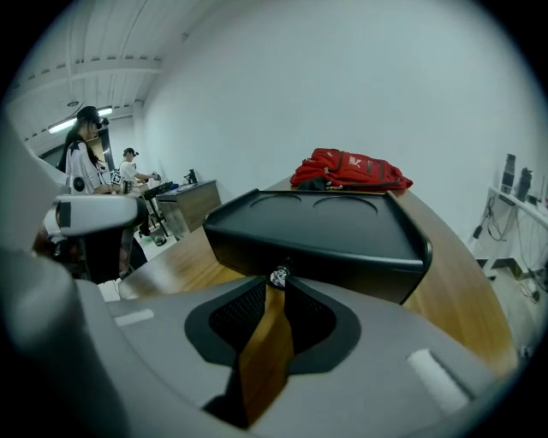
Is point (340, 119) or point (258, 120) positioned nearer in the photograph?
point (340, 119)

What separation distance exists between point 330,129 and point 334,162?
34.5 cm

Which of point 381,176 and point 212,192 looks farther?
point 212,192

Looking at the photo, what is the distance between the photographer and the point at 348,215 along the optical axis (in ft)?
0.451

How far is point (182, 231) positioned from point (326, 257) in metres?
1.615

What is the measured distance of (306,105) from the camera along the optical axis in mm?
644

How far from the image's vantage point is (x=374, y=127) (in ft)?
1.748

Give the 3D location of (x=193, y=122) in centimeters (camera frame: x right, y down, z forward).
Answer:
(-86.9, -100.5, 108.1)

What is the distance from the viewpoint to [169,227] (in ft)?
5.041

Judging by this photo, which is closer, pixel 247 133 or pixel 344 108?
pixel 344 108

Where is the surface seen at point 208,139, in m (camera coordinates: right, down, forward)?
(-0.660, -0.761, 1.102)

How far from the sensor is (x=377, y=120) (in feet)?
1.664

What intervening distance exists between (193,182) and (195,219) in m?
0.570

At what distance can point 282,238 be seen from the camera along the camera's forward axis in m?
0.119

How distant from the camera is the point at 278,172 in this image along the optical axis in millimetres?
947

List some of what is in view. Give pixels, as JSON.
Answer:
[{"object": "small metal knob", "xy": [279, 276]}]

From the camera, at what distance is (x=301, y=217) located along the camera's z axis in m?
0.145

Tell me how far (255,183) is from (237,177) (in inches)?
8.17
